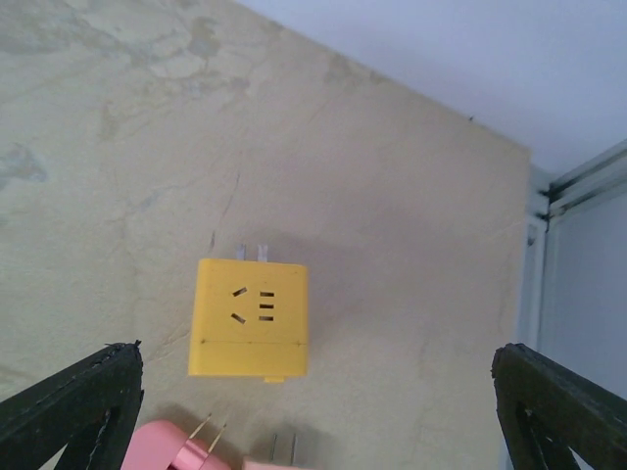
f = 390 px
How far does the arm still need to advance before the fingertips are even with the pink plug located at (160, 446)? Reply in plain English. Counting only the direction the gripper points, the pink plug located at (160, 446) is ahead of the jaw tips by 2.3 in.
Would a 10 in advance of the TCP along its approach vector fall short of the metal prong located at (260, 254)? nope
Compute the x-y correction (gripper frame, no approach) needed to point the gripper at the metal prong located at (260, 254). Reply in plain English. The sideways and vertical offset from the gripper's axis to the metal prong located at (260, 254) is 1.4 in to the left and 1.9 in down.
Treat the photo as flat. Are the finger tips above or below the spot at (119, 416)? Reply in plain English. In the photo, the finger tips are above the spot at (119, 416).
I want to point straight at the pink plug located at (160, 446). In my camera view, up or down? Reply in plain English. For the fingers to point right at the pink plug located at (160, 446), the wrist-cam view says move down.
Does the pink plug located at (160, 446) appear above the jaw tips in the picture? Nope.
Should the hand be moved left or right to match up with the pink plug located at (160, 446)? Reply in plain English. With the gripper as reference, the pink plug located at (160, 446) sits to the left.
